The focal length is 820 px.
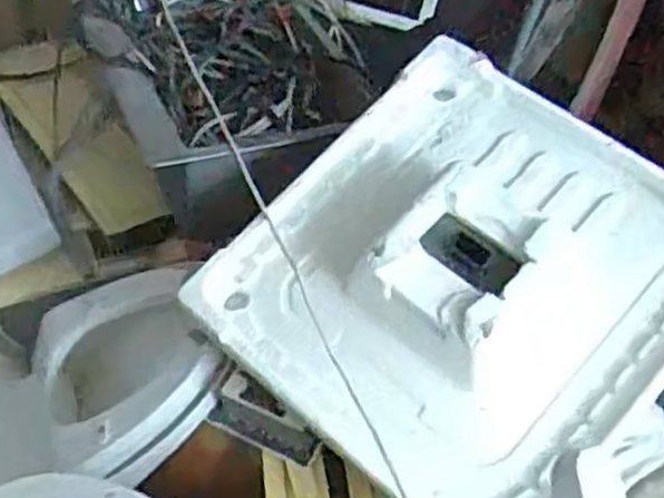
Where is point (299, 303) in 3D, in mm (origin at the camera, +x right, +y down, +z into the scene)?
(-50, 82, 1244)

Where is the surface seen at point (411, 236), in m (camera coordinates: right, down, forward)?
(0.111, -0.017, 1.153)

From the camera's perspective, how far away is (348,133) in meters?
1.338

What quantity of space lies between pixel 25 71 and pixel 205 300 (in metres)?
0.895

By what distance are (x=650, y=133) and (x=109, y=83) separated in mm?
1203

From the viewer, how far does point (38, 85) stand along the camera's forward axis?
5.883 feet

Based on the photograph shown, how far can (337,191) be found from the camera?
1295mm

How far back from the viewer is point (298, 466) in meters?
1.230

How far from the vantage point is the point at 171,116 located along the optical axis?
1588mm

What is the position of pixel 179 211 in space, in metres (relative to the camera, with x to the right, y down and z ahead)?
(-0.297, -0.074, 1.603)

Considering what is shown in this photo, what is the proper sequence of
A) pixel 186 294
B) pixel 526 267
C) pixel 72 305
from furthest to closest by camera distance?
pixel 72 305
pixel 186 294
pixel 526 267

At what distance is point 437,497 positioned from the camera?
1107 mm

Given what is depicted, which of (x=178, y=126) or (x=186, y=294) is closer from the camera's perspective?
(x=186, y=294)

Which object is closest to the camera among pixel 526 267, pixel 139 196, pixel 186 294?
pixel 526 267

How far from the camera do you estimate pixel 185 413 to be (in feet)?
4.108

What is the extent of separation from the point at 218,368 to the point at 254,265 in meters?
0.165

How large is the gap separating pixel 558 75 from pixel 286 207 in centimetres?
90.6

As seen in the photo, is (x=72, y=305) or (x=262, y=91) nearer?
(x=72, y=305)

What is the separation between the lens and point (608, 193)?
1.249 m

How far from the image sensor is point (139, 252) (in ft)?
5.461

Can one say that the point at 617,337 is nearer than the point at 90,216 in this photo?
Yes

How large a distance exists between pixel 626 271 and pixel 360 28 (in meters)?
0.823

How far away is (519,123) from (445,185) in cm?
24.0
